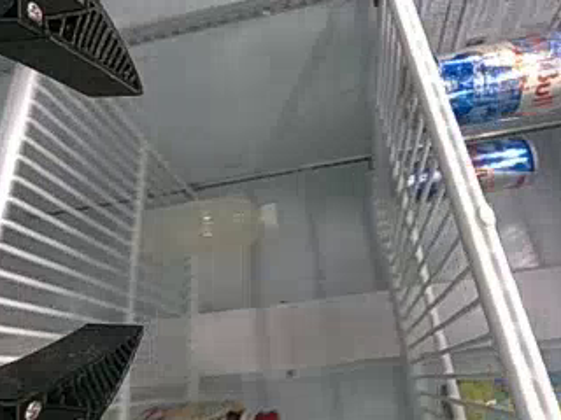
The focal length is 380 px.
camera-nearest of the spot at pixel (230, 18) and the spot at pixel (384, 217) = the spot at pixel (230, 18)
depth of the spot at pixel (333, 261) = 55.2 cm
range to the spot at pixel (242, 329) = 51.6 cm
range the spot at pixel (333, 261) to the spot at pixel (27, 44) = 47.8 cm
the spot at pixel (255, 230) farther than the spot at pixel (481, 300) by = 25.4 cm
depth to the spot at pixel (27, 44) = 11.9 cm
